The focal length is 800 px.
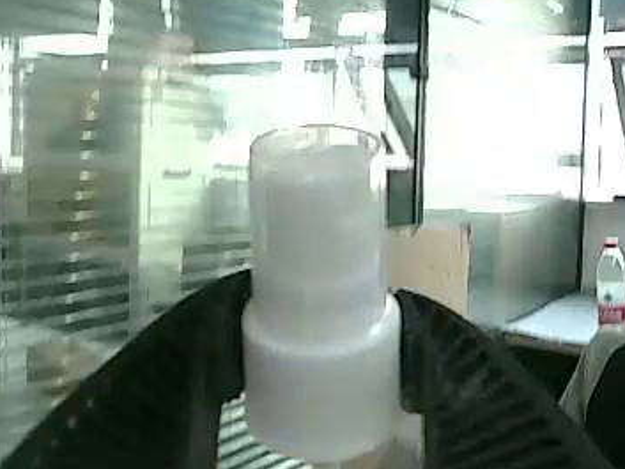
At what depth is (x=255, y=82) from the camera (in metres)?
0.955

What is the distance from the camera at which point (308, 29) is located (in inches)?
40.28

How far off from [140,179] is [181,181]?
55mm

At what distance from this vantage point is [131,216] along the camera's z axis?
32.45 inches

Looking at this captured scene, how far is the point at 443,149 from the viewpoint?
1.363m

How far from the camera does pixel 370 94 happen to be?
1.160 m

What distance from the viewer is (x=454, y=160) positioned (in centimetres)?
139.9

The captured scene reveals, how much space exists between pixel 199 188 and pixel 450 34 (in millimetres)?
646

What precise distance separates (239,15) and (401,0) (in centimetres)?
36.8

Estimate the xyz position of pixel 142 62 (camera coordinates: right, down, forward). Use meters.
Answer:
(-0.175, -0.177, 0.818)

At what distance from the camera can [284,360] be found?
0.121 m

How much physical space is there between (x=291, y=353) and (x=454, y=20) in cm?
131.1

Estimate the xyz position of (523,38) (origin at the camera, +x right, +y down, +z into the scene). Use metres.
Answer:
(0.432, -0.403, 1.597)

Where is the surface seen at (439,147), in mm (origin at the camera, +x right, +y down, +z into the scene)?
(218, -148, 1349)

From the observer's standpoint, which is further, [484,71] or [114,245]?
[484,71]

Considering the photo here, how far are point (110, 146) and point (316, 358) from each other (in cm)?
71.5

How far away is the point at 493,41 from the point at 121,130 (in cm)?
90.4

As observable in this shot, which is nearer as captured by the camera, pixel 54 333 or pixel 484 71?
pixel 54 333

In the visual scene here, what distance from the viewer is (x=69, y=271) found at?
2.543 ft

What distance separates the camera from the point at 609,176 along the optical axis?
2.071m
